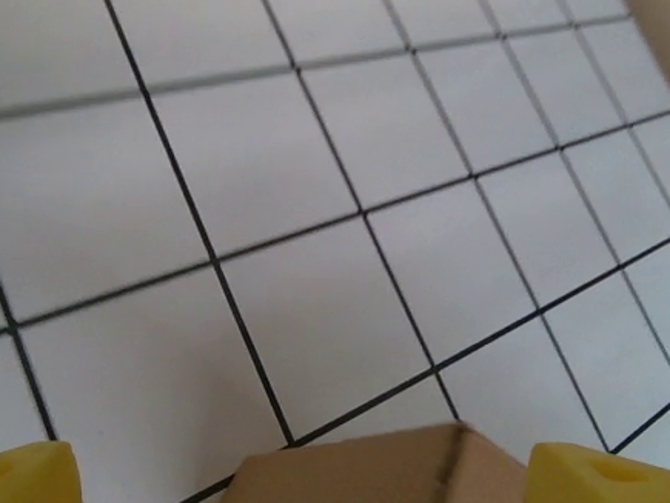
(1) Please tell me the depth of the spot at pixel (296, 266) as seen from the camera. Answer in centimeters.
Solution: about 33.2 centimeters
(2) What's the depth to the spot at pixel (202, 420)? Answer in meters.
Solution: about 0.281 meters
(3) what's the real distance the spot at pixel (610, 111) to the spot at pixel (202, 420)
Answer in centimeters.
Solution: about 43.3 centimeters
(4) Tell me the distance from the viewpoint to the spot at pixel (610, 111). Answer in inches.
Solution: about 20.9 inches
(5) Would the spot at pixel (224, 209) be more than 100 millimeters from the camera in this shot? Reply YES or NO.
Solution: YES
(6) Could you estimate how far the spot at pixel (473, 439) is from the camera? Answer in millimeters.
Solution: about 171 millimeters
